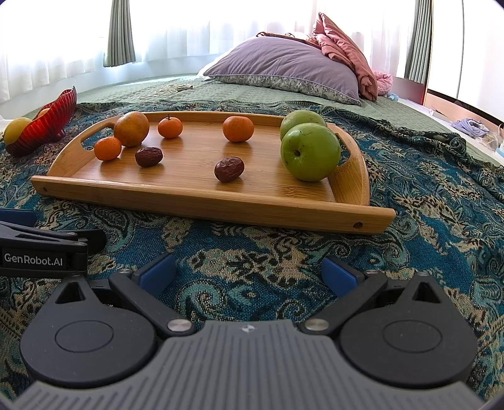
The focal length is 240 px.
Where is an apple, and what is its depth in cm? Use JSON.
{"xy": [310, 151], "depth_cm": 19.8}
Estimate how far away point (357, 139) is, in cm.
37.6
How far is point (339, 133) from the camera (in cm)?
28.1
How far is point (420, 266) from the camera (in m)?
0.141
